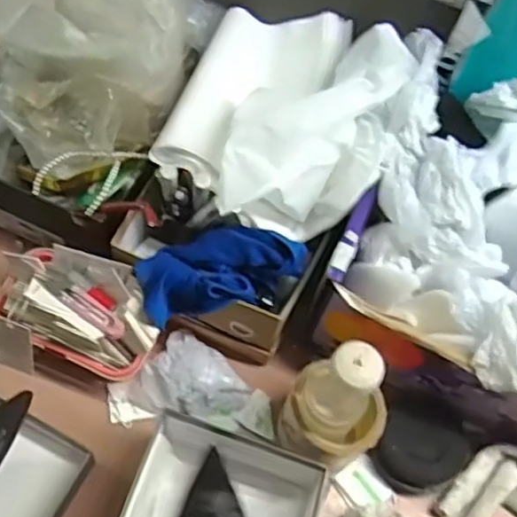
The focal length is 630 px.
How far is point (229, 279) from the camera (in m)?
0.584
